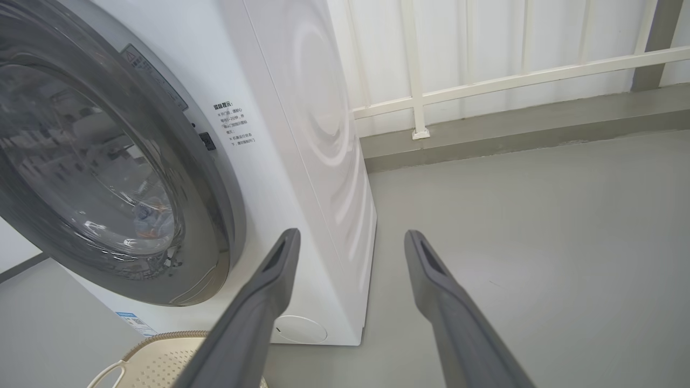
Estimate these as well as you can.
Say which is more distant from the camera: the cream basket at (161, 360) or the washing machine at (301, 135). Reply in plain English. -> The cream basket is more distant.
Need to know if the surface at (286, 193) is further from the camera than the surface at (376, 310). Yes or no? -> no
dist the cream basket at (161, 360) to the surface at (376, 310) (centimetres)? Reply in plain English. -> I'd say 41.2 cm.
